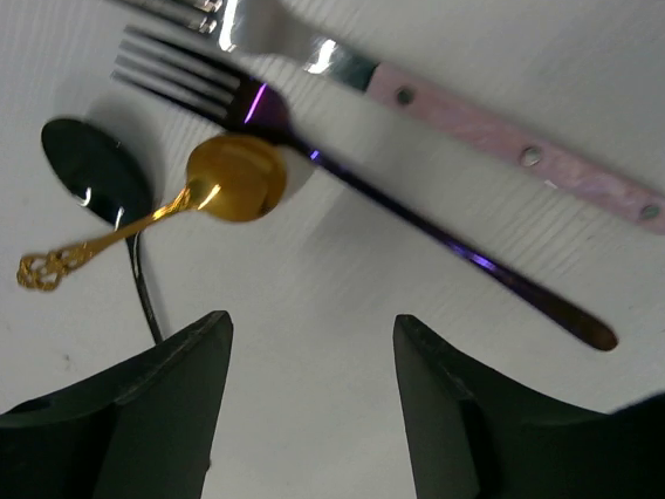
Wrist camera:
Please say whether the dark purple fork at (427,230) lies to the right of the robot's hand.
=> Yes.
how far left-right is the gold spoon at (233,179) relative to the hand
=> 0.028 metres left.
from the fingertips, is the pink-handled fork at (521,158) under 0.16 metres away
=> Yes.
Should the hand be moved left or right to match up with the black spoon at (94,177)?
=> Left.
